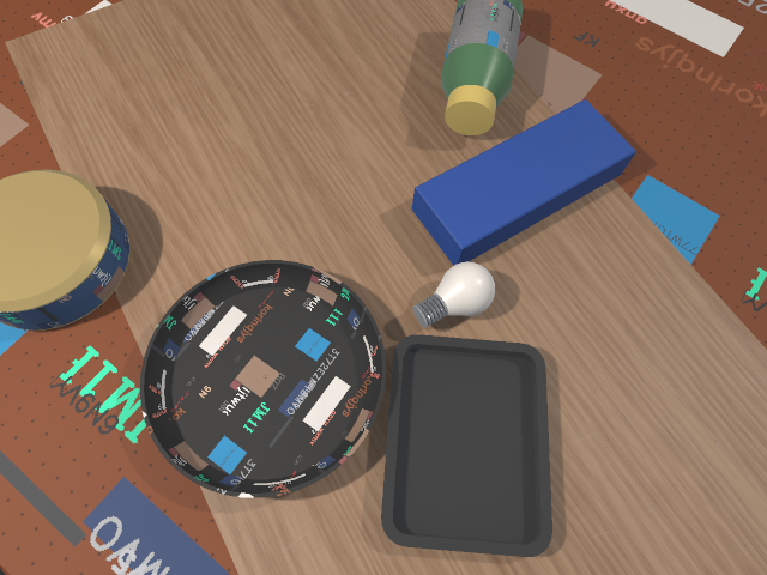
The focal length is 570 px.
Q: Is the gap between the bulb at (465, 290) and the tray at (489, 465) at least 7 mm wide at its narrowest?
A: no
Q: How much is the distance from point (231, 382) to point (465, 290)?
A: 131 mm
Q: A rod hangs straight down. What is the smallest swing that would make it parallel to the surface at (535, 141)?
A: 90 deg
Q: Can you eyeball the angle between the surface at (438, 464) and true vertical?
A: 90 deg
